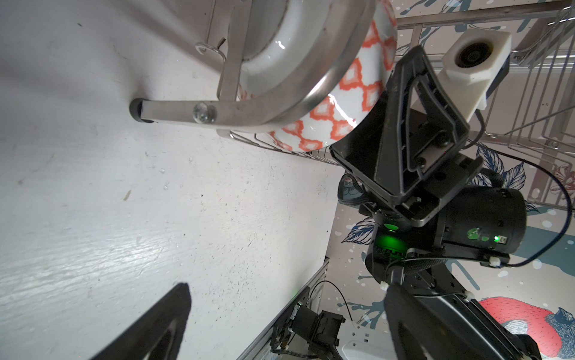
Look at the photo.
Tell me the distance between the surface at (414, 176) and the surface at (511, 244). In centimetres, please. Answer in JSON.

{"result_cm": 12.8}

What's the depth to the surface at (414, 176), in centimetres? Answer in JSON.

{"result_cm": 13.5}

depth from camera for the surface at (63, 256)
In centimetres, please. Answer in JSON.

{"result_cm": 13.0}

